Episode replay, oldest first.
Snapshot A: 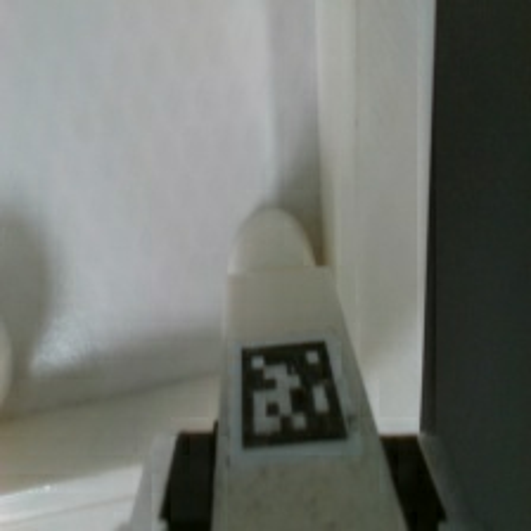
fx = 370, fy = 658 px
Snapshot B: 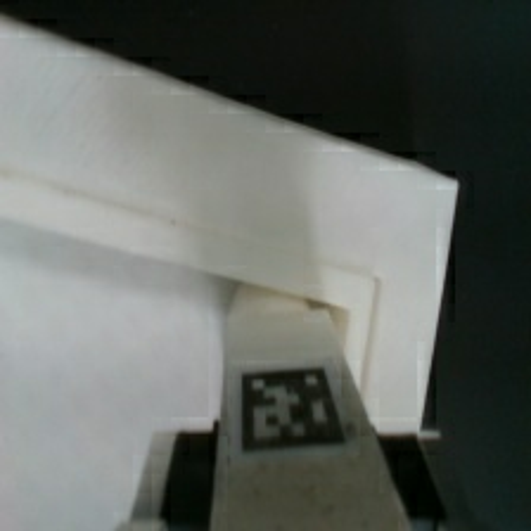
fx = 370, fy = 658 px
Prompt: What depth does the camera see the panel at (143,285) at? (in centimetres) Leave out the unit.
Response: 13.5

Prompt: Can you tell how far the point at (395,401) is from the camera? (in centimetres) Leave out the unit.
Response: 12.4

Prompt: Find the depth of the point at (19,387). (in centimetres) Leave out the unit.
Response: 13.6

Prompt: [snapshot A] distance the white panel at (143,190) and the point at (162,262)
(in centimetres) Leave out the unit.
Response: 1.6

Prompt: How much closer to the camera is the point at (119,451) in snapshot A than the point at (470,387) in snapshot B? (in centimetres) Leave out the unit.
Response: 2.8

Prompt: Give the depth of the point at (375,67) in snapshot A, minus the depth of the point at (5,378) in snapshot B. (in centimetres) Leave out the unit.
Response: -3.5

